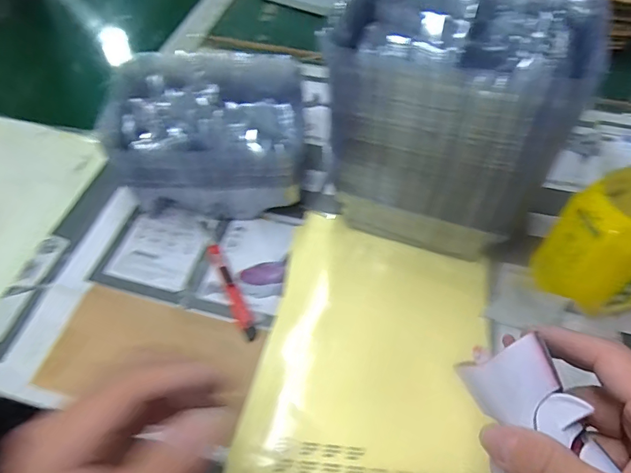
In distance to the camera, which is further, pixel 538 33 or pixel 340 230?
pixel 340 230

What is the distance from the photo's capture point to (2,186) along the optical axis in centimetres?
56.4

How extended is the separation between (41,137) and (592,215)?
25.70 inches

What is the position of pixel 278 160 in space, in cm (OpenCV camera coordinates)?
(-3.7, -7.7, 44.8)

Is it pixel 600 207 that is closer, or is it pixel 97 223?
pixel 600 207

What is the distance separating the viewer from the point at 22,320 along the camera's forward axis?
16.93 inches

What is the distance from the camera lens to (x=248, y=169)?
42.9cm

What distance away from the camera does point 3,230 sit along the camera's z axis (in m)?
0.514

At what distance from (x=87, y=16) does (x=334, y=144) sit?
1.137 m

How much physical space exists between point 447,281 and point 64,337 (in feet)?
1.305

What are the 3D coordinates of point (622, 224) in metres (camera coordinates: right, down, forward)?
(0.237, -0.009, 0.328)

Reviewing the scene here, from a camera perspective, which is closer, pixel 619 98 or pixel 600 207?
pixel 600 207

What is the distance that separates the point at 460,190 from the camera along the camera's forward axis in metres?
0.397

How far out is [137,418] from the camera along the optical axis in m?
0.200

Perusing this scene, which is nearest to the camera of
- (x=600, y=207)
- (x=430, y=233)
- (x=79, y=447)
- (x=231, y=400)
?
(x=79, y=447)

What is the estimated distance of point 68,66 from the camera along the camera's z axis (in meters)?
1.133

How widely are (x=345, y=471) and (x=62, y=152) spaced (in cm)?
52.9

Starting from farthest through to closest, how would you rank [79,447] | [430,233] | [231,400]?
[430,233] > [231,400] > [79,447]

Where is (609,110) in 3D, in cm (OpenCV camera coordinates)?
(42.8, -18.2, 62.9)

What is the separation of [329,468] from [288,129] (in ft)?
1.251

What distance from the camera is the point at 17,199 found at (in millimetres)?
559

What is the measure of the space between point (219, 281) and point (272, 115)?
21.7 cm

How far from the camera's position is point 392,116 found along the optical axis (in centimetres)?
36.9
